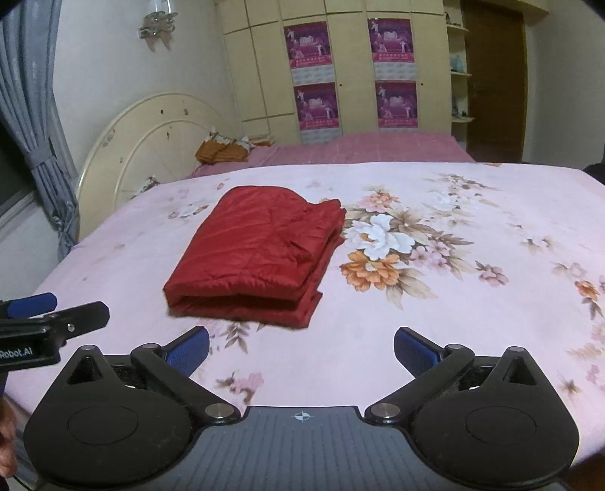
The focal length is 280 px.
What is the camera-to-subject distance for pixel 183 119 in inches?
62.84

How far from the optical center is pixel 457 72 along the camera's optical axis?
1.988 metres

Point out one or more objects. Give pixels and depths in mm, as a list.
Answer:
- wardrobe (356, 68): 2034 mm

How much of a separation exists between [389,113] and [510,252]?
2.333 metres

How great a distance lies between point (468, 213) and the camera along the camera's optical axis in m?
0.511

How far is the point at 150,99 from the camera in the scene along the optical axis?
4.148ft

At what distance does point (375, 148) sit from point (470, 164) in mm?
1061

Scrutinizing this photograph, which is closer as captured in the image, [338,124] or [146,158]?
[146,158]

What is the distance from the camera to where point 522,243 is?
410mm

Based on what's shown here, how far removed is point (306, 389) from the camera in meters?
0.280

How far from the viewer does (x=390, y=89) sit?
209.9cm

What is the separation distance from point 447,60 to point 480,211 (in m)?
2.307

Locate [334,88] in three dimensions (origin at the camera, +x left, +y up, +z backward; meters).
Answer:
(-0.284, 1.577, -2.189)

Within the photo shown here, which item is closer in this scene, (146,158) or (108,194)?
(108,194)

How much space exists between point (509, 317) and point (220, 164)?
6.255ft

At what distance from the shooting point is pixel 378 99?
7.175ft

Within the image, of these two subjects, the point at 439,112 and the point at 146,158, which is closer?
the point at 146,158

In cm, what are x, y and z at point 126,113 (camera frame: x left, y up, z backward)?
(91.8, 77.7, -110.4)
